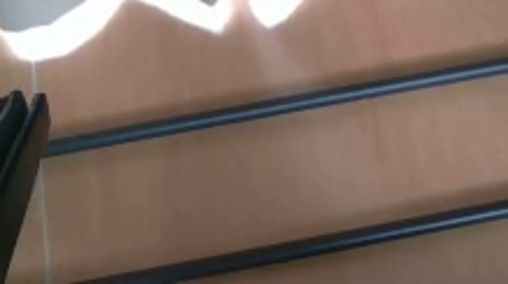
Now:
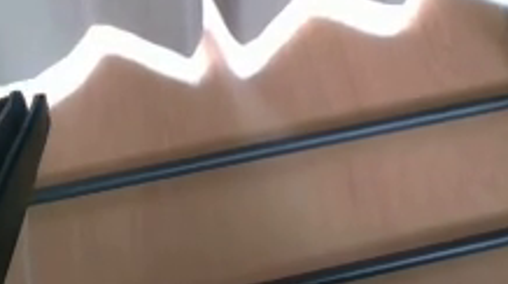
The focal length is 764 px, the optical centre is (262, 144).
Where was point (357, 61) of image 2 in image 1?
[389, 11]
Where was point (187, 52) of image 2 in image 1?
[210, 0]
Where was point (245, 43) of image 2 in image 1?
out of view
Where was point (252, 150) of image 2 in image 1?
[277, 103]
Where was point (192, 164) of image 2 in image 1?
[213, 117]
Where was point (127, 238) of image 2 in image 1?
[145, 193]
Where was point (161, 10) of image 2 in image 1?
out of view
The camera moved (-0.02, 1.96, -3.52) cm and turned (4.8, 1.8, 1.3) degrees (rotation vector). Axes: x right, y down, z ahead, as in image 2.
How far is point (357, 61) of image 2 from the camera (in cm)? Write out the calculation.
Match in image 1: (389, 11)
Lens distortion: small
Without the rotation = (389, 11) rotated by (-4.8, -1.8, -1.3) degrees = (361, 74)
Parallax in y = 74 - 61 = 13 px
Pixels from centre = 74 - 144 = -70 px
Depth = (focal length * move down - pixels from centre * move ahead) / parallax = (764 * 1.96 - (-70) * (-3.52)) / 13 = (1497.44 - 246.4) / 13 = 1251.04 / 13 = 96.2 cm
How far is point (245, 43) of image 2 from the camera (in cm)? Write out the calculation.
Match in image 1: out of view, so can't triangulate
Depth by eye ~ 94.1 cm
